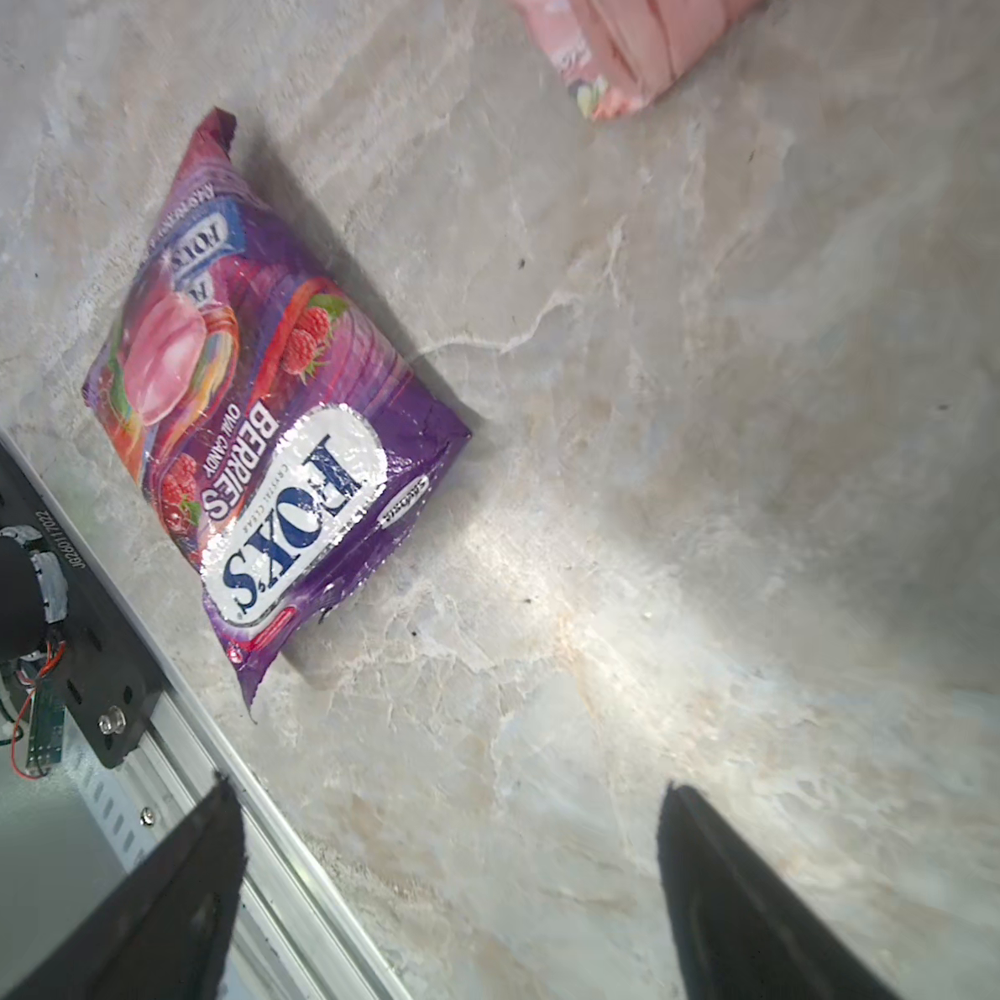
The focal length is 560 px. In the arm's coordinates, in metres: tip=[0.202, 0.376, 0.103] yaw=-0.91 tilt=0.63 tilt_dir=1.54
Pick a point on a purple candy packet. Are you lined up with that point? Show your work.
Purple candy packet: pixel (286, 442)
Spot straight below the gripper: (590, 654)
Offset right in the image ≈ -0.093 m
Offset up in the image ≈ 0.060 m
Image right, in the arm's axes = (cos(yaw), sin(yaw)) = (cos(-0.91), sin(-0.91)) = (0.614, -0.790)
Image up, in the arm's axes = (-sin(yaw), cos(yaw)) = (0.790, 0.614)
Move = offset right * image right + offset up * image up = -0.093 * (0.614, -0.790) + 0.060 * (0.790, 0.614) = (-0.010, 0.110) m
Goal = tip + move = (0.202, 0.376) + (-0.010, 0.110) = (0.192, 0.486) m
Distance to move = sqrt((-0.010)^2 + 0.110^2) = 0.110 m
Lined up (within 0.02 m)? 0.110 >= 0.02, so no
